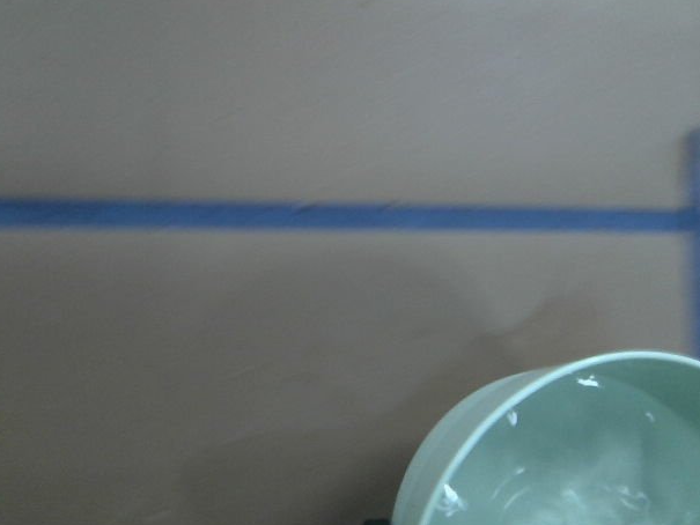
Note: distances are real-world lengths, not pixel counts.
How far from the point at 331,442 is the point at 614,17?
0.682 ft

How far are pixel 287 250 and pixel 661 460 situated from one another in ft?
0.509

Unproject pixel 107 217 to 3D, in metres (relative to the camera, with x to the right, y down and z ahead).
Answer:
(-0.083, -0.015, 0.184)

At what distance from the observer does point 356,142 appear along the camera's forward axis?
7.88 inches

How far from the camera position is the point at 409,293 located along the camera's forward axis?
0.656 ft

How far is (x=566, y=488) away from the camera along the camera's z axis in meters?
0.196

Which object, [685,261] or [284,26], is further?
[685,261]

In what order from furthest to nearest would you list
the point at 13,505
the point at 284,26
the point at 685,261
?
the point at 685,261 → the point at 284,26 → the point at 13,505

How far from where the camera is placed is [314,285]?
0.194m

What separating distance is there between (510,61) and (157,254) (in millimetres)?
154

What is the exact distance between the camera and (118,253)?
184 millimetres

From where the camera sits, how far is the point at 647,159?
8.81 inches

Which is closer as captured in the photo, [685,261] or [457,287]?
[457,287]

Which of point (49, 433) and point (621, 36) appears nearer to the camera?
point (49, 433)

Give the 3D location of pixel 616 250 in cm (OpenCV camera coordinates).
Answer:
(10.9, -0.5, 21.8)

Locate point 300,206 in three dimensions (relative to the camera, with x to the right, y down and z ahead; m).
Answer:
(-0.018, -0.020, 0.195)

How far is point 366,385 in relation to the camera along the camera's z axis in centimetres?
19.6

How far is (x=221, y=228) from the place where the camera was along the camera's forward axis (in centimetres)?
19.0

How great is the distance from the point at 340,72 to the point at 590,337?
14.3 centimetres

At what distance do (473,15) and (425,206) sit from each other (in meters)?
0.080

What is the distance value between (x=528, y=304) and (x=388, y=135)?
0.278 feet

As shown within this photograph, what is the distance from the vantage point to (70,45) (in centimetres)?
18.6

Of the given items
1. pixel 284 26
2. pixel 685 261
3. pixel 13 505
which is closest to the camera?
pixel 13 505
